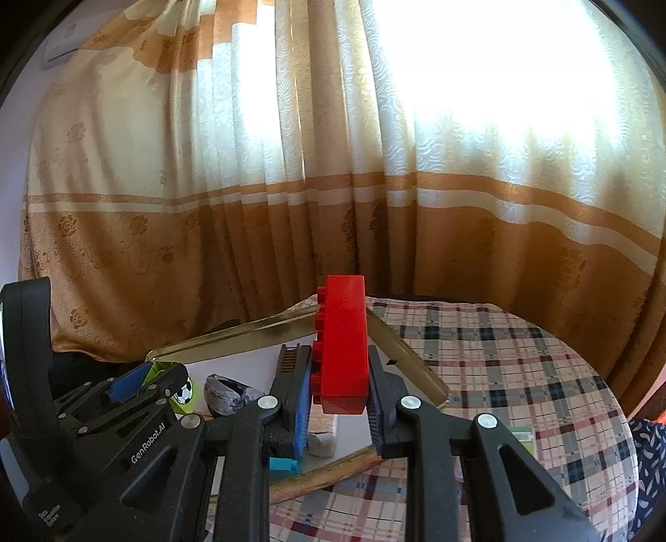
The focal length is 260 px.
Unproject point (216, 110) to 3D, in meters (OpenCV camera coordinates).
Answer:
(-0.477, -0.706, 0.757)

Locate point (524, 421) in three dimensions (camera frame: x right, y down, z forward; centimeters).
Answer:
(19.7, 14.0, 18.6)

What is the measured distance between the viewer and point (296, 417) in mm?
72

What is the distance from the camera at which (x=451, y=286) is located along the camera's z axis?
1.668 ft

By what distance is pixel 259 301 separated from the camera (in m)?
1.080

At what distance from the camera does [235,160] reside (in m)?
0.818

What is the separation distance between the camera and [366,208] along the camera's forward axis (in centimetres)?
55.8

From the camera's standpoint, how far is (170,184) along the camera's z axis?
88.3 centimetres

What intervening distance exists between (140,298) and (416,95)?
3.662 ft

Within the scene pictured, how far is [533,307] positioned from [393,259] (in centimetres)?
32.5

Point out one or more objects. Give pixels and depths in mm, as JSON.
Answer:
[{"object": "red brick", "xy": [344, 346], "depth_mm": 104}, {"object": "checked tablecloth", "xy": [500, 367], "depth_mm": 257}]

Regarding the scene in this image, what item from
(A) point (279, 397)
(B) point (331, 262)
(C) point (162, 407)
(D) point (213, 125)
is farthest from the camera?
(D) point (213, 125)

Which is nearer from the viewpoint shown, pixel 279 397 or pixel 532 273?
pixel 279 397

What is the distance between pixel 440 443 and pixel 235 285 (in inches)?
47.70

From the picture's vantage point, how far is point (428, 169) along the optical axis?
0.399 meters

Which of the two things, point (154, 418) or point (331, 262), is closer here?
point (154, 418)

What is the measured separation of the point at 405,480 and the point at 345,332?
0.169 metres

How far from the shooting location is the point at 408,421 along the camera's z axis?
70 millimetres
